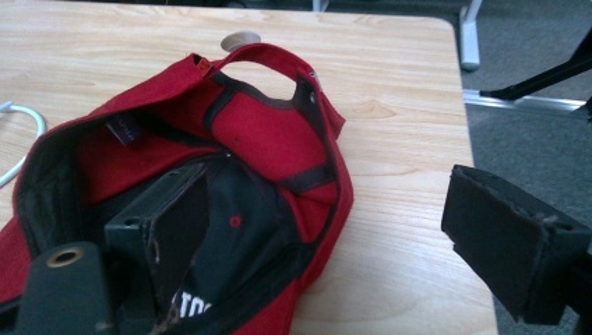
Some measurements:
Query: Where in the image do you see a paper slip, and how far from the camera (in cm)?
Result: The camera can't see the paper slip from here.
